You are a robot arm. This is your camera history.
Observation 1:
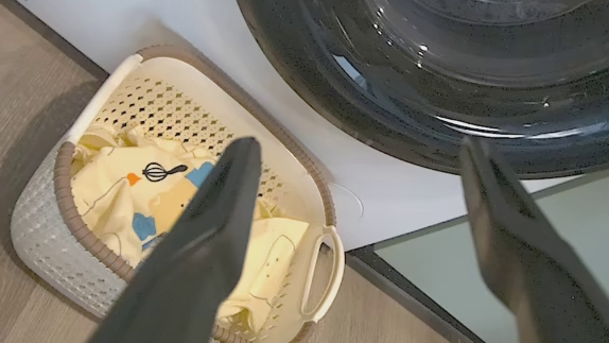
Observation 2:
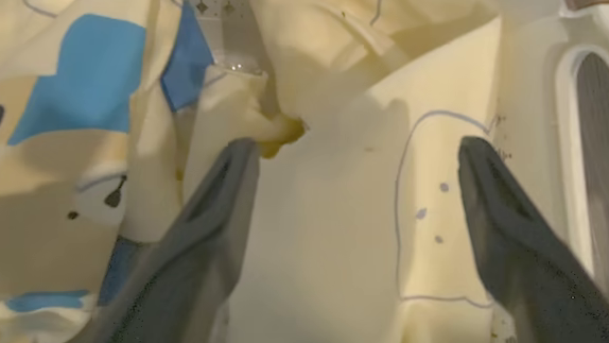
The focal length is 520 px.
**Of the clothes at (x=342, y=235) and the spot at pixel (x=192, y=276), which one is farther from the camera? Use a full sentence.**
Of the spot at pixel (x=192, y=276) and the clothes at (x=342, y=235), the one farther from the camera is the clothes at (x=342, y=235).

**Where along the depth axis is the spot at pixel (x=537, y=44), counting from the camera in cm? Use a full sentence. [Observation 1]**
The distance from the camera to the spot at pixel (x=537, y=44) comes out to 46.1 centimetres.

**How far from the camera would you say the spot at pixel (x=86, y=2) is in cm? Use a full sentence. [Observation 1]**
The spot at pixel (x=86, y=2) appears at a camera distance of 53.4 centimetres.

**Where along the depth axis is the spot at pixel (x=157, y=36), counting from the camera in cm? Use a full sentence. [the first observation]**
By my estimate, the spot at pixel (x=157, y=36) is 54.9 centimetres from the camera.

